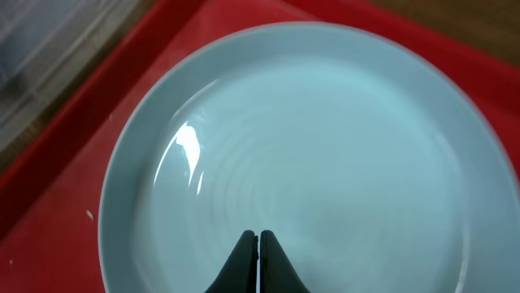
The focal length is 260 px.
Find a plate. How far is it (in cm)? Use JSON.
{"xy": [304, 135], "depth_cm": 14.6}
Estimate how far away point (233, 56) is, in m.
0.149
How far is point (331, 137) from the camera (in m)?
0.144
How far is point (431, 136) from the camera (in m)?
0.132
